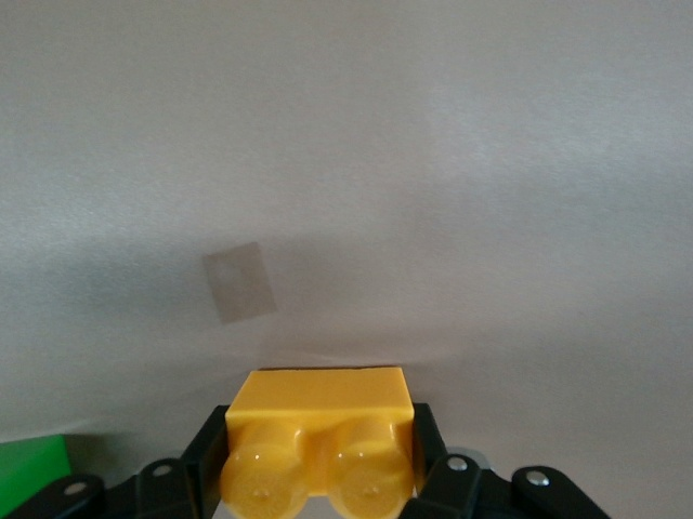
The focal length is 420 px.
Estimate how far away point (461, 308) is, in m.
0.173
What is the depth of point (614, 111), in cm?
16.6
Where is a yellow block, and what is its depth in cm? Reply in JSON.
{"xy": [314, 431], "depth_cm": 13.5}
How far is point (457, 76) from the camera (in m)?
0.162
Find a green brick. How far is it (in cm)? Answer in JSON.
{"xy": [33, 464], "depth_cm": 15.8}
